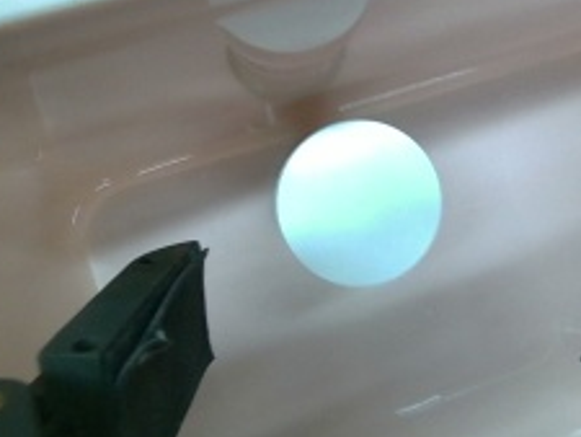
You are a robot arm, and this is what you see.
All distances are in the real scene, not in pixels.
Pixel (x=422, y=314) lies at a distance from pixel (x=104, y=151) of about 11.5 centimeters.
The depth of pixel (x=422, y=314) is 19.2 centimeters.
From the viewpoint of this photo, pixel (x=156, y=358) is 8.0 centimeters away.
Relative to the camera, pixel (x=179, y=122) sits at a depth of 17.7 centimeters.
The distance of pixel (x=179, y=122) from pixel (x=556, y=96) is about 12.9 centimeters.
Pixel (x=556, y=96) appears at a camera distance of 19.2 centimeters.
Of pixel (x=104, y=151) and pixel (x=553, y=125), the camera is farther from pixel (x=553, y=125).
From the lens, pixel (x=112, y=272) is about 18.6 centimeters away.
